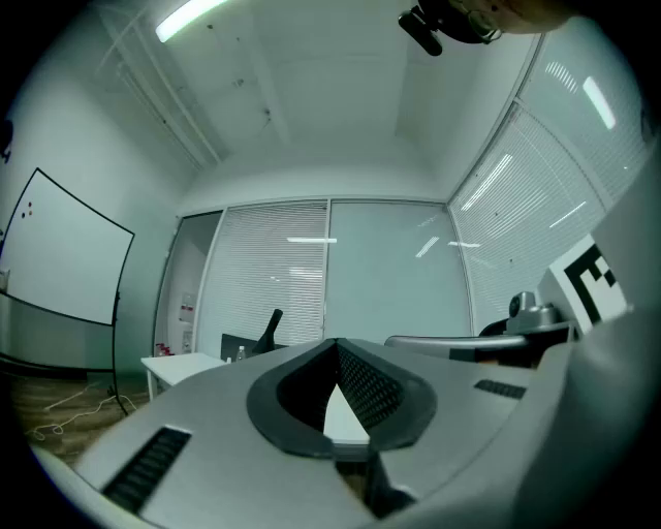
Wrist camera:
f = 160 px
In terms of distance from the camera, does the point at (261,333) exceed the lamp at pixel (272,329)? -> yes
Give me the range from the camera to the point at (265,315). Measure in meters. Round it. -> Somewhere near 1.19 meters.
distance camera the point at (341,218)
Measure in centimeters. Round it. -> Looks like 144 centimeters.
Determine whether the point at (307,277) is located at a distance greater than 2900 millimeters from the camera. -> no
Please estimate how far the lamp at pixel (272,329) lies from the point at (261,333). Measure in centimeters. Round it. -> About 57 centimeters apart.
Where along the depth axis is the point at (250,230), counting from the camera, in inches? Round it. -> Looks like 58 inches.
